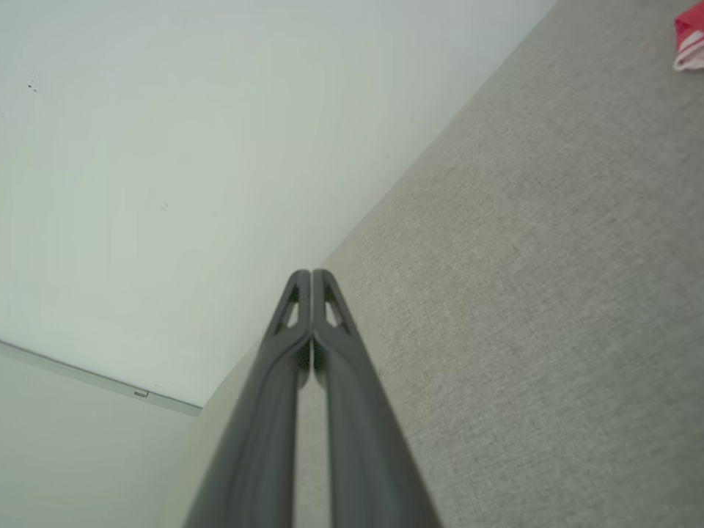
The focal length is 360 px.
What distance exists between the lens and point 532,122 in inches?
11.20

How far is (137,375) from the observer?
93.4 cm

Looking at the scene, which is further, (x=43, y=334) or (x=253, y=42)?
(x=43, y=334)

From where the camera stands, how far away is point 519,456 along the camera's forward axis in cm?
18.1

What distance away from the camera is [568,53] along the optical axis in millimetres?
290

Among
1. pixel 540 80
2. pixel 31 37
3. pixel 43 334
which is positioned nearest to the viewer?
pixel 540 80

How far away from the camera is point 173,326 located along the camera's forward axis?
2.724ft

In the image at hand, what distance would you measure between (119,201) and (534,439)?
0.72 meters

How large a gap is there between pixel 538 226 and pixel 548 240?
0.01 meters

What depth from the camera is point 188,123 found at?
553mm

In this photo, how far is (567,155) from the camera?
24.0 cm

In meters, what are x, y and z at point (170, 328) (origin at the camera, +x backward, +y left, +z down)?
(-0.833, 0.447, 0.160)

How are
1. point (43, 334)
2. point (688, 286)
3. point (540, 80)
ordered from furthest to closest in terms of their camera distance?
point (43, 334) → point (540, 80) → point (688, 286)

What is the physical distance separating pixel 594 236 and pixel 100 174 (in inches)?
28.27

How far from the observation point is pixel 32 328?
81.2cm

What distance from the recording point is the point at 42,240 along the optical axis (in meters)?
0.66

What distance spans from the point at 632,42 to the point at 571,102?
4.7cm

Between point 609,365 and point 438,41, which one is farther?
point 438,41

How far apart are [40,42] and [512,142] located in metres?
0.66

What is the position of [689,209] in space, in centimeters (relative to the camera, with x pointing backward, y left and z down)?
(-17.1, -15.0, -2.4)

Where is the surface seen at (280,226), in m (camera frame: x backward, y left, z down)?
(-0.677, 0.138, -0.074)

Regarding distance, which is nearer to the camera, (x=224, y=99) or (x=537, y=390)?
(x=537, y=390)

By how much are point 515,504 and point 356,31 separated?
1.811ft
